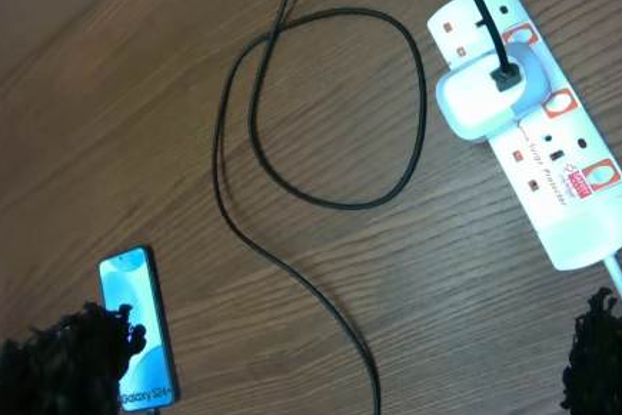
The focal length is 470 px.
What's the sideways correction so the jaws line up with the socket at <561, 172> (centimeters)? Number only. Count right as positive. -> 13.6
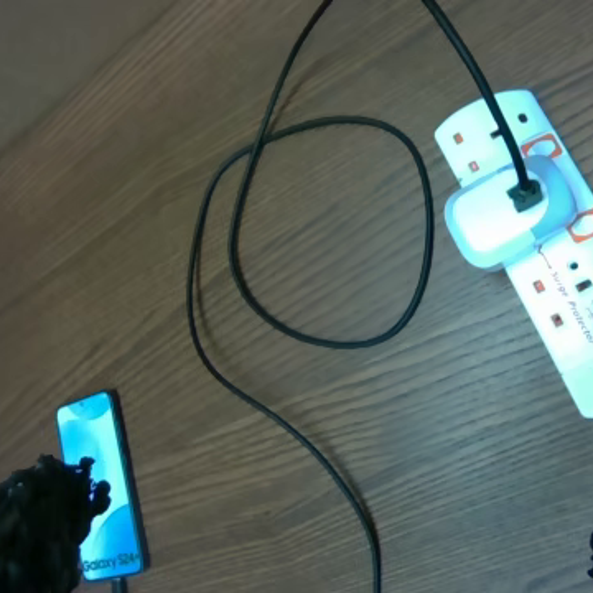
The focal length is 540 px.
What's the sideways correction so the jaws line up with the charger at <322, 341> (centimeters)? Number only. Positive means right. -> -2.3
